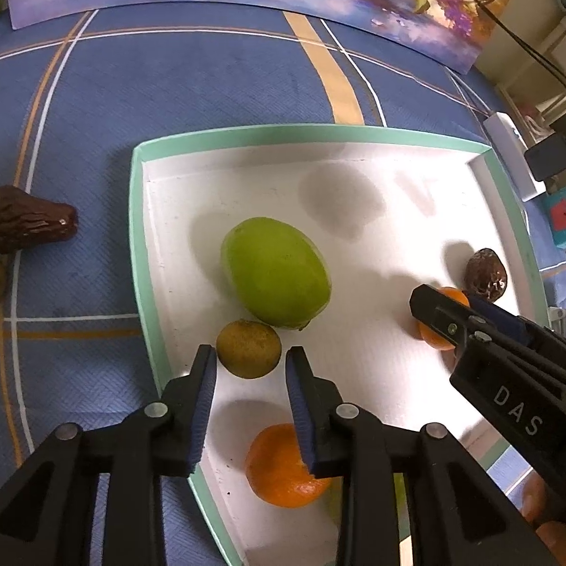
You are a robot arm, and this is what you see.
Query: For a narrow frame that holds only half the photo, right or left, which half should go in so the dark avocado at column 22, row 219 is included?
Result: left
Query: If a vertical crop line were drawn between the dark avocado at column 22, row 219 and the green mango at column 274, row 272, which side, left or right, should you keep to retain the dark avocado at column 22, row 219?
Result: left
